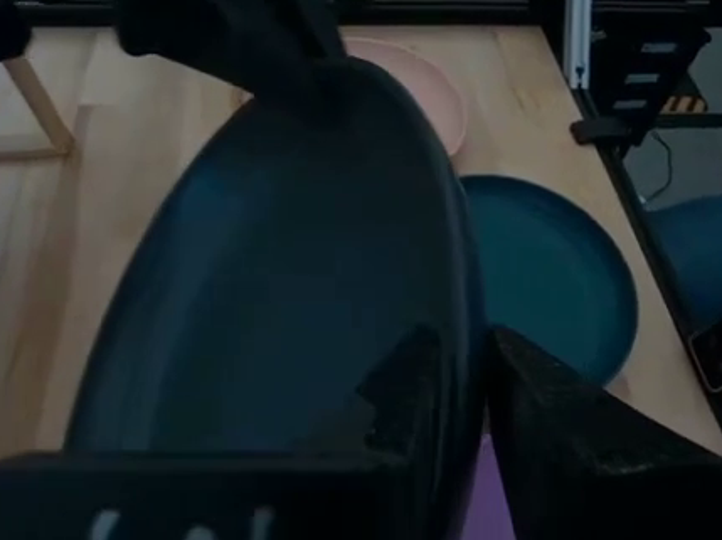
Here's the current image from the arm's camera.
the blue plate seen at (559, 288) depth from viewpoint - 42.4 cm
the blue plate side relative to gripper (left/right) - right
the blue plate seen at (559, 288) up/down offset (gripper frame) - 11.1 cm down
